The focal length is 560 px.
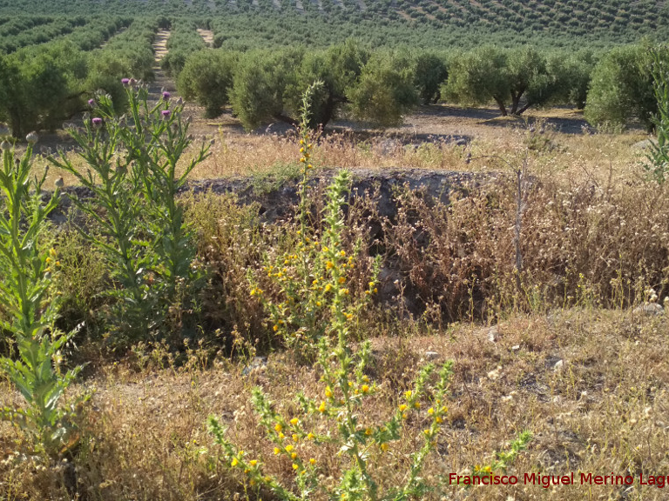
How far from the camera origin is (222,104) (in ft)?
81.2

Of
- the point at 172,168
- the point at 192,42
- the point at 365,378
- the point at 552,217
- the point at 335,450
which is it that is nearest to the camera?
the point at 365,378

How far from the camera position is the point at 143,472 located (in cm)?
243

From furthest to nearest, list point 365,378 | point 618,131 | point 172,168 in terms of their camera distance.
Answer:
point 618,131, point 172,168, point 365,378

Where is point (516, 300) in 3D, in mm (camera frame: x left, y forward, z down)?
(-1315, 3973, 360)

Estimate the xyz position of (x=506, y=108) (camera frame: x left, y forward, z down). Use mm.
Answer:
(-8486, 27222, -7019)

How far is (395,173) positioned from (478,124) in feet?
57.6

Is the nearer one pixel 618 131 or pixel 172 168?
pixel 172 168

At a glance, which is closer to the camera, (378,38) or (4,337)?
(4,337)

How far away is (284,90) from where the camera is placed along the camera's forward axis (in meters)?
21.1

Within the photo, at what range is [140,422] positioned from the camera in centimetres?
270

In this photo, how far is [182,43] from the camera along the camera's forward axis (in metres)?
40.9

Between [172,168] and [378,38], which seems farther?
[378,38]

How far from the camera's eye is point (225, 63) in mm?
24638

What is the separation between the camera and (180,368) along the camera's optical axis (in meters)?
3.26

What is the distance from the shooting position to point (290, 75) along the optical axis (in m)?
21.4

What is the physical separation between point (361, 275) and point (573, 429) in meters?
2.03

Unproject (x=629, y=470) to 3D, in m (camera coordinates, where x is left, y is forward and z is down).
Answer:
(-1.18, 2.19, 0.88)

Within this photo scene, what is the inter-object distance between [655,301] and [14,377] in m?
3.98

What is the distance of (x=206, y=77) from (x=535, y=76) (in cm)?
1435

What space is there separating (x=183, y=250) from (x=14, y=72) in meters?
20.2

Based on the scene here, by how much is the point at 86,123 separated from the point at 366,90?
16995mm

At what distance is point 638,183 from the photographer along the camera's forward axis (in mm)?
5267
